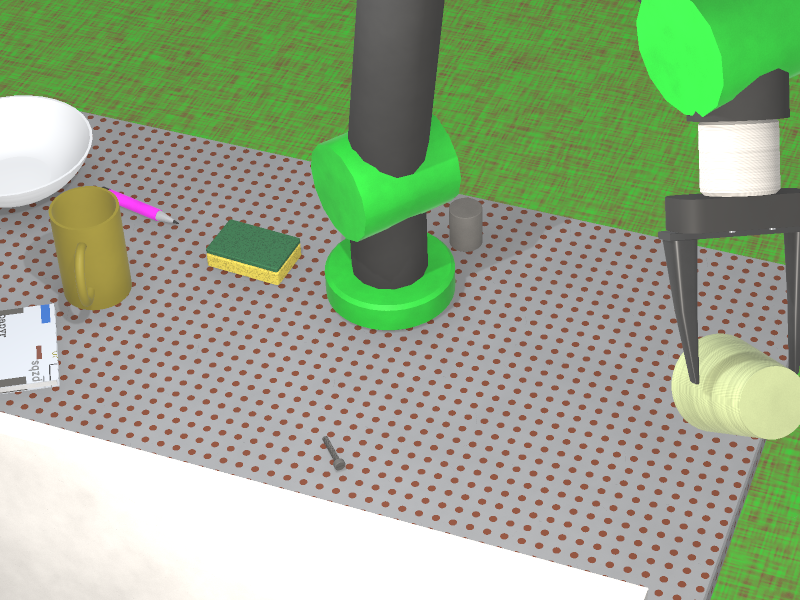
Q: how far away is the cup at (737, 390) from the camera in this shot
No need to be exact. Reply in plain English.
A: It's 1.5 m away.
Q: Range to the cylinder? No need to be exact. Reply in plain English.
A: Its depth is about 2.1 m.
